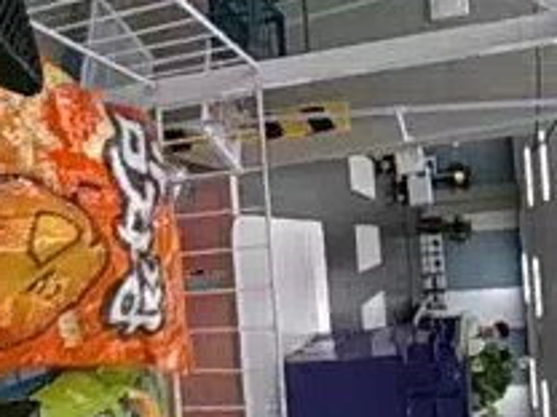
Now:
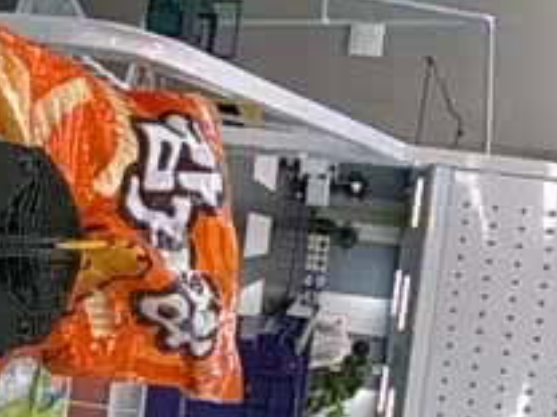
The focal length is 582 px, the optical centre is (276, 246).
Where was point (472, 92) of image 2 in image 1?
out of view
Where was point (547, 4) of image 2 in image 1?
out of view
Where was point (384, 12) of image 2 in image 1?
out of view
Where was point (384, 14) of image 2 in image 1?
out of view
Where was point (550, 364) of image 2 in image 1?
out of view
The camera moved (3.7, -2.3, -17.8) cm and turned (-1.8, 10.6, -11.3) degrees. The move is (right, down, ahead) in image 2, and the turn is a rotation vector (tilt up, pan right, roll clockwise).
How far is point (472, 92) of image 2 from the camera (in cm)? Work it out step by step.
Match in image 1: out of view, so can't triangulate
Depth ≈ 206.7 cm
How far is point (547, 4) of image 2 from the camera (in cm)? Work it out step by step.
Match in image 1: out of view, so can't triangulate
Depth ≈ 209.4 cm
